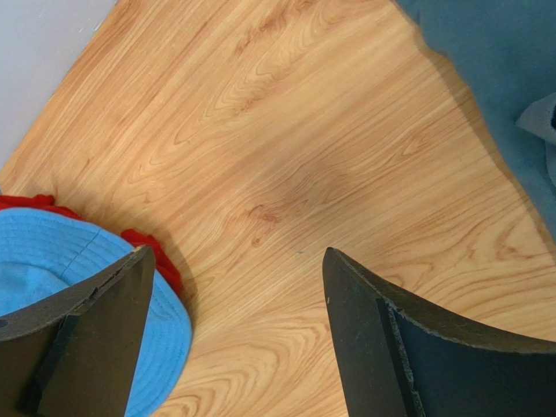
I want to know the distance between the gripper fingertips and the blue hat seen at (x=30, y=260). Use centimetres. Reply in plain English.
The blue hat seen at (x=30, y=260) is located 22.2 centimetres from the end effector's fingertips.
